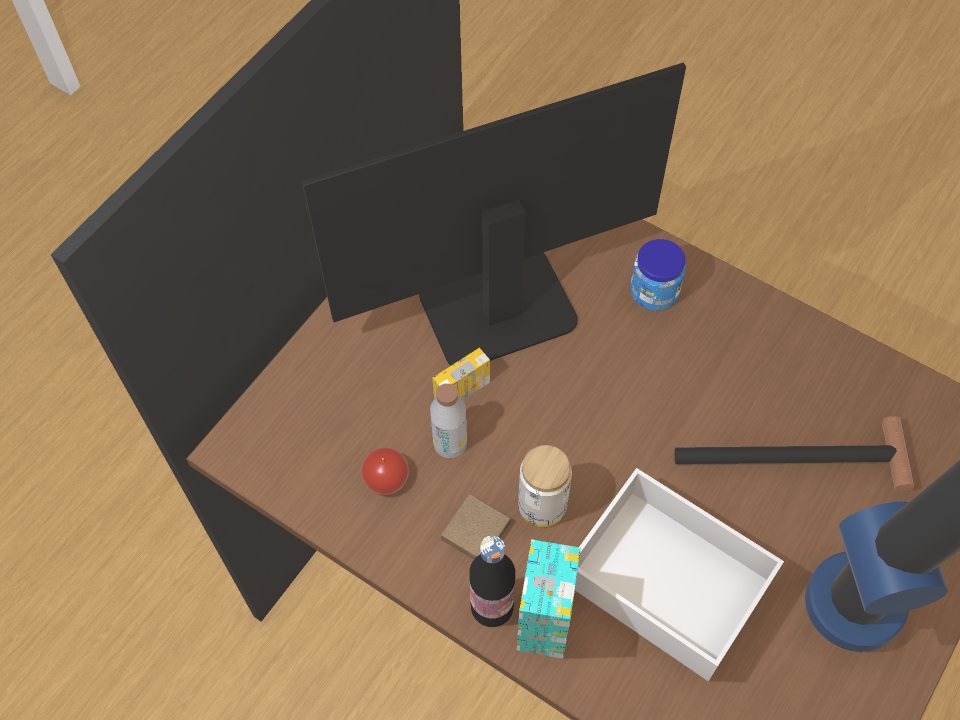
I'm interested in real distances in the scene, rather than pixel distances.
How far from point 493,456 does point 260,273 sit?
1.433ft

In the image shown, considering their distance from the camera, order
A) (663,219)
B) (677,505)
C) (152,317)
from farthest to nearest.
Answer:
(663,219), (677,505), (152,317)

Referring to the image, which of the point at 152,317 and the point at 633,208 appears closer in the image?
the point at 152,317

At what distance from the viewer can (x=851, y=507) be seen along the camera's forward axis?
1.734m

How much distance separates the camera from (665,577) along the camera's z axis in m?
1.681

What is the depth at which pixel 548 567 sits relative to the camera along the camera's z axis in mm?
1507

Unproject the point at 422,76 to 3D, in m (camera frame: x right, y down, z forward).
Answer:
(-0.091, -0.446, 1.878)

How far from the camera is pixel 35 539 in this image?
8.513 feet

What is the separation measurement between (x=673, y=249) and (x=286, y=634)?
120.7cm

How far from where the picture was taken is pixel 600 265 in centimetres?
194.7

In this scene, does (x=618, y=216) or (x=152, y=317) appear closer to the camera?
(x=152, y=317)

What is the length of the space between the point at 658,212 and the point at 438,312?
1.272m

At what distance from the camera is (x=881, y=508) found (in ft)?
4.863

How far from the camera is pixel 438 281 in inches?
69.52

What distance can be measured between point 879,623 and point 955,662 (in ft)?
3.206

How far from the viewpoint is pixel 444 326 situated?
188.0cm

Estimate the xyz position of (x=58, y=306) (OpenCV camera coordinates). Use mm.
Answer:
(-1021, -130, 2891)

